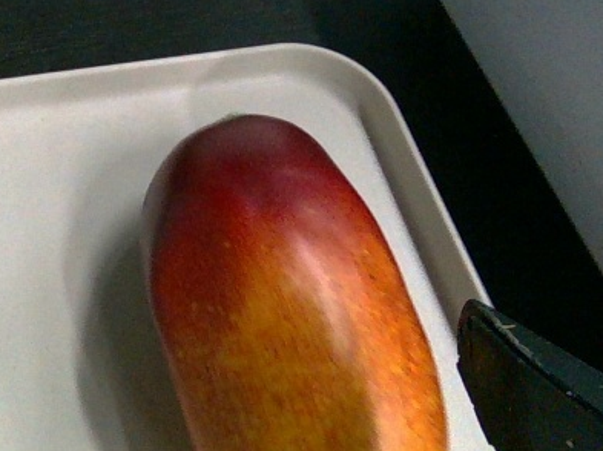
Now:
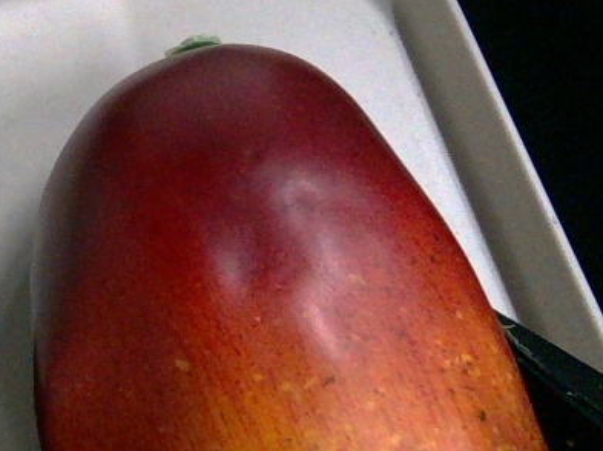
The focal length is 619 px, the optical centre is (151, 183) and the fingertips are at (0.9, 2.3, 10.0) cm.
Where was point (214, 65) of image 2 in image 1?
[245, 123]
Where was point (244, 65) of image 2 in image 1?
[266, 119]
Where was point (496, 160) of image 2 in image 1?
[421, 200]
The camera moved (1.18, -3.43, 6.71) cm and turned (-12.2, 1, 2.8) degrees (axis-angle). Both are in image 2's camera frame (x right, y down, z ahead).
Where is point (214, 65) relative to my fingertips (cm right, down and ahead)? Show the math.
Same point in image 1: (245, 123)
Lens distortion: small
With the camera's turn undone = (245, 123) rotated by (12.2, -1, -2.8) degrees = (231, -19)
Shift in y = -19 - 65 = -84 px
Pixels from centre = -19 - 183 = -202 px
Depth = (focal length * move down - pixels from centre * move ahead) / shift = (619 * (-3.43) - (-202) * 6.71) / (-84) = (-2123.17 - (-1355.42)) / (-84) = -767.75 / (-84) = 9.1 cm
Right of the camera = (x - centre x) * depth / focal length = (214 - 151) * 9.1 / 619 = 0.9 cm
Down from the camera = (y - centre y) * depth / focal length = (65 - 183) * 9.1 / 619 = -1.7 cm
From the fingertips = (right, down, depth) - fingertips = (0.9, -1.7, 9.1) - (0.9, 2.3, 10.0) = (0.0, -4.0, -0.9) cm
Between the fingers? no
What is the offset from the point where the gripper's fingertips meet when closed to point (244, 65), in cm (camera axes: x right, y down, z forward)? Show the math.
Same point in image 1: (266, 119)
Lens distortion: small
With the camera's turn undone = (266, 119) rotated by (12.2, -1, -2.8) degrees = (253, -25)
Shift in y = -25 - 65 = -90 px
Pixels from centre = -25 - 183 = -208 px
Depth = (focal length * move down - pixels from centre * move ahead) / shift = (619 * (-3.43) - (-208) * 6.71) / (-90) = (-2123.17 - (-1395.68)) / (-90) = -727.49 / (-90) = 8.1 cm
Right of the camera = (x - centre x) * depth / focal length = (244 - 151) * 8.1 / 619 = 1.2 cm
Down from the camera = (y - centre y) * depth / focal length = (65 - 183) * 8.1 / 619 = -1.5 cm
From the fingertips = (right, down, depth) - fingertips = (1.2, -1.5, 8.1) - (0.9, 2.3, 10.0) = (0.3, -3.8, -1.9) cm
Between the fingers? no
